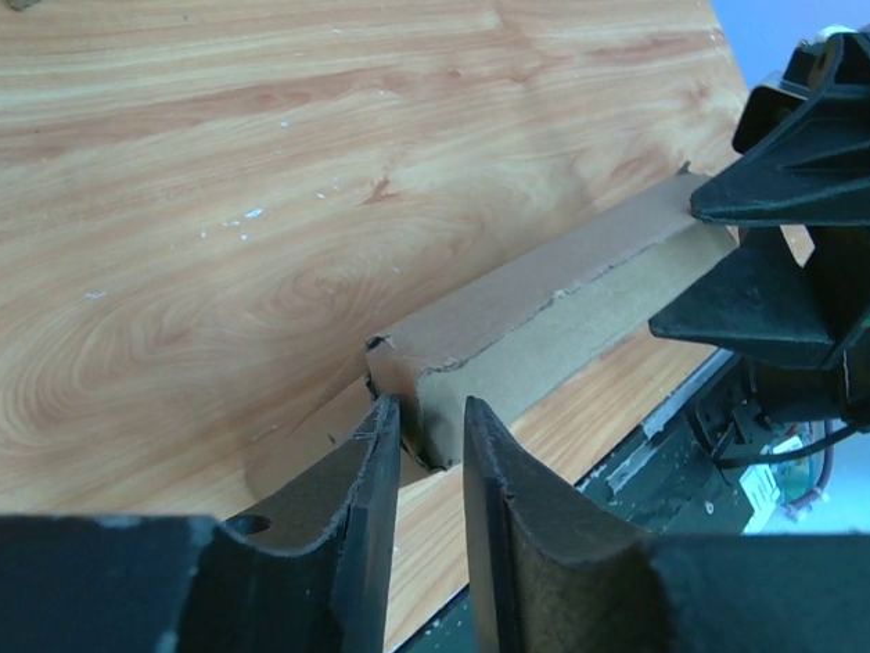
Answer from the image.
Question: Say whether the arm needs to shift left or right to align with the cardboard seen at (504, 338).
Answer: right

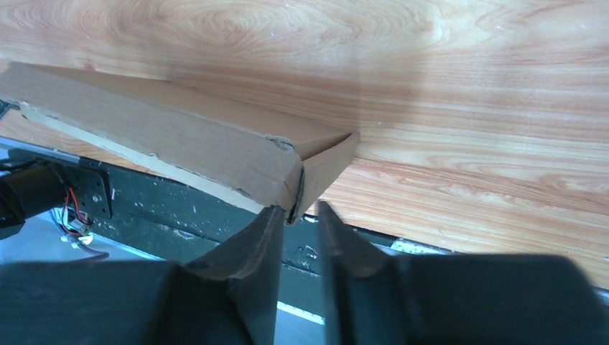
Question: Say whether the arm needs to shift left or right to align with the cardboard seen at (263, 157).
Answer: left

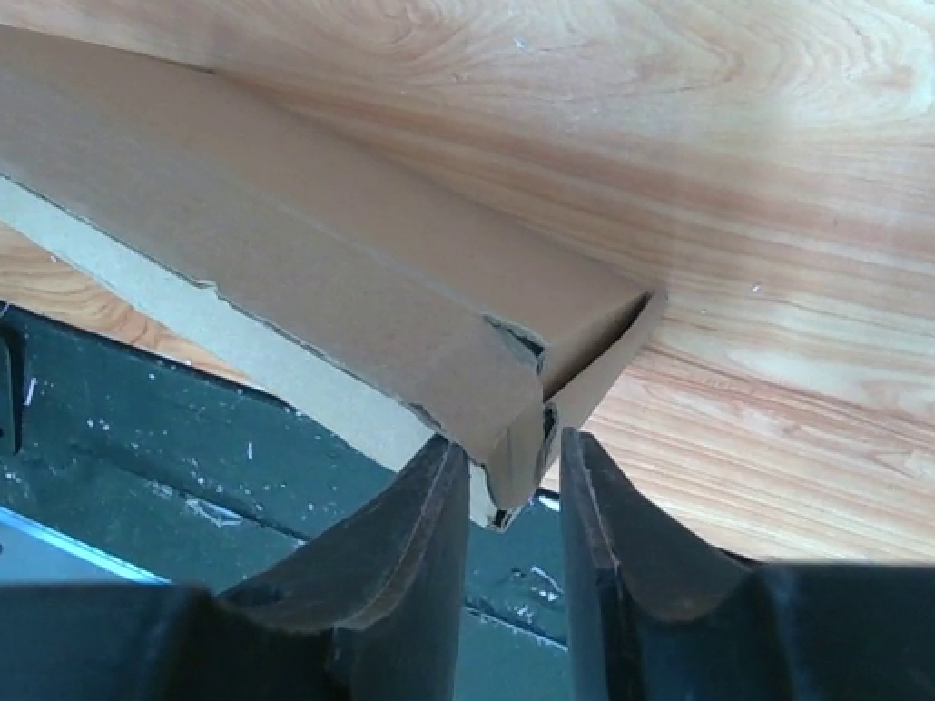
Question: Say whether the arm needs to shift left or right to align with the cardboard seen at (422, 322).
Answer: left

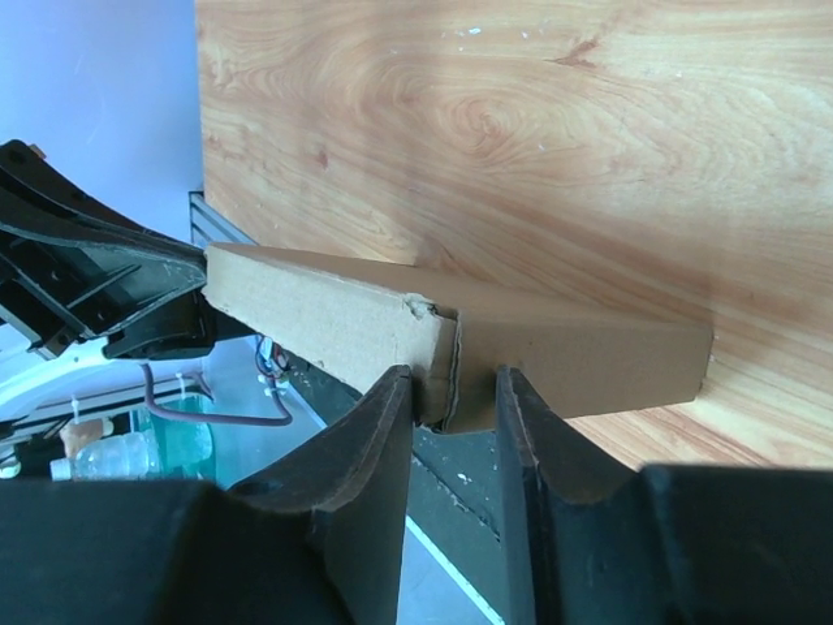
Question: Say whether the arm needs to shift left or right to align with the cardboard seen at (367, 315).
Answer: left

